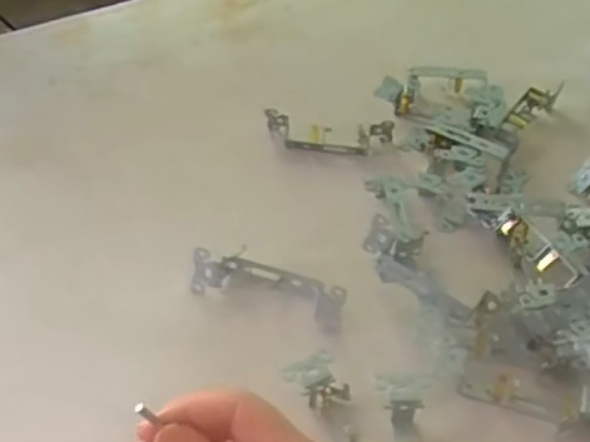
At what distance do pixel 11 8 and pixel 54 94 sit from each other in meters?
2.128

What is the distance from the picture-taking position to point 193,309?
1.670 ft

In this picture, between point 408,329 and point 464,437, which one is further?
point 408,329

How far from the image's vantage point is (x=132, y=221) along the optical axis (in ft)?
1.827

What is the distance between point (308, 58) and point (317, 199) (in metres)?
0.226

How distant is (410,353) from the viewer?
47.8 centimetres

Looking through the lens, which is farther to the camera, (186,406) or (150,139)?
(150,139)

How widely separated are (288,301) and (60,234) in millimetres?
175

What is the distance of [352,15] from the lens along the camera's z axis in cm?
79.4

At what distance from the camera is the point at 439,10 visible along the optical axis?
80.9 centimetres

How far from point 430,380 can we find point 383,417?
0.037 meters

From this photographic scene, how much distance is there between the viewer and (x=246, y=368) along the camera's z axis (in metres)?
0.460

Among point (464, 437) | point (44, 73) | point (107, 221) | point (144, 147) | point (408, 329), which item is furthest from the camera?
point (44, 73)

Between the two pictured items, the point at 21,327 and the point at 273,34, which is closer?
the point at 21,327

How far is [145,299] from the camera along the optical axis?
51.3 centimetres

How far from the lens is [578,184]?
0.587 m

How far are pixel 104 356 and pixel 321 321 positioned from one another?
0.141 meters

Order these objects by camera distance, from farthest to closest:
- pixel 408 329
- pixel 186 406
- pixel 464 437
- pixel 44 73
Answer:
pixel 44 73, pixel 408 329, pixel 464 437, pixel 186 406

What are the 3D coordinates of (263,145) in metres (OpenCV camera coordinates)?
(-0.026, -0.062, 0.625)

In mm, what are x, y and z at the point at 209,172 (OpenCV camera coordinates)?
(-68, -39, 599)

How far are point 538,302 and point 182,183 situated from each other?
277 mm

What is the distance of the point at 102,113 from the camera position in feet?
2.210

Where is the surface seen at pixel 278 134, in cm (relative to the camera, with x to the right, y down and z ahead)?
(-1.4, -7.2, 63.3)
